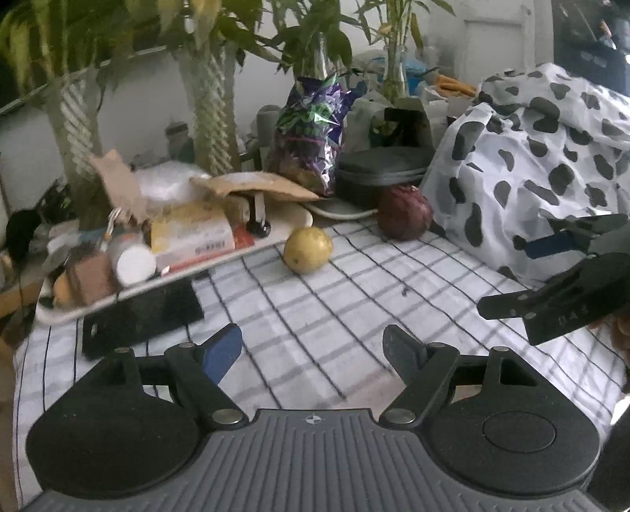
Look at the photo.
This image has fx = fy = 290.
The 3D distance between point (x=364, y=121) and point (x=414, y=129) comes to 0.11 meters.
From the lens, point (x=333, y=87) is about 0.42 meters away.
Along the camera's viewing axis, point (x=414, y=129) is 0.55 meters out.
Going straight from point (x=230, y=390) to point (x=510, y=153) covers 0.54 meters.
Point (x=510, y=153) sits 0.40 meters from the camera.
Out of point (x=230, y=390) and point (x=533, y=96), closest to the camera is point (x=230, y=390).
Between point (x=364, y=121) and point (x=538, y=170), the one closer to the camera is point (x=538, y=170).
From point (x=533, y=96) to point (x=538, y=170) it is 0.21 meters.
